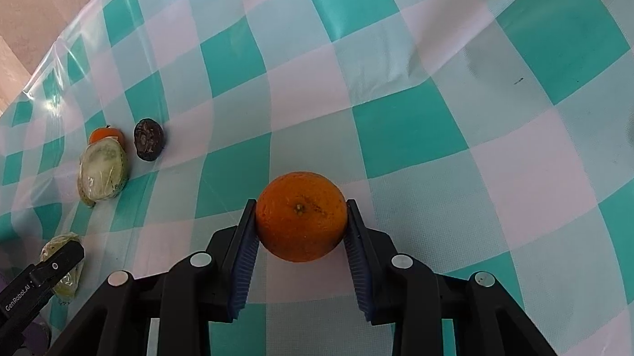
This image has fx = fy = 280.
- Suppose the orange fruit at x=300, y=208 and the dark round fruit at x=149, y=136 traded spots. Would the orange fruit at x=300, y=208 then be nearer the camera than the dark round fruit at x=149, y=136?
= no
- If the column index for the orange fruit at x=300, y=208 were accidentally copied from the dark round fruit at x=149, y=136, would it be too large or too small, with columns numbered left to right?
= too small
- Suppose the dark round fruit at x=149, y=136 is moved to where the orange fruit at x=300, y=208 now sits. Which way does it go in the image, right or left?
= right
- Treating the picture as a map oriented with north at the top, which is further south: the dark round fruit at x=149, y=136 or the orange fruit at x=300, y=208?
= the orange fruit
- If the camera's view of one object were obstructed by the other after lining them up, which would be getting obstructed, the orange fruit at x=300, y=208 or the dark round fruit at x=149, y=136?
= the dark round fruit
